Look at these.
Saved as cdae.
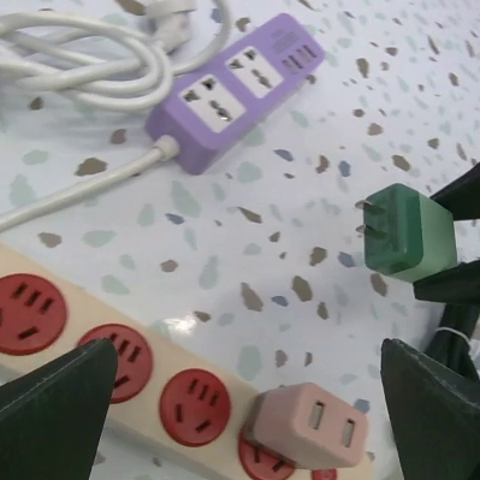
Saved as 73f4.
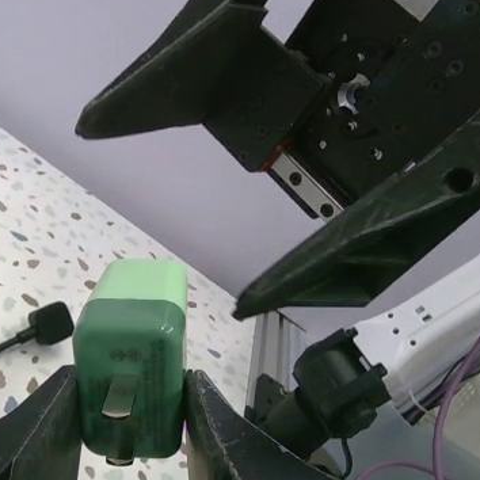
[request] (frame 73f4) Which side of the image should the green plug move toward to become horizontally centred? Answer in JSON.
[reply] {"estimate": "right"}
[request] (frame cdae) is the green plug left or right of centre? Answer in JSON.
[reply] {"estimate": "right"}
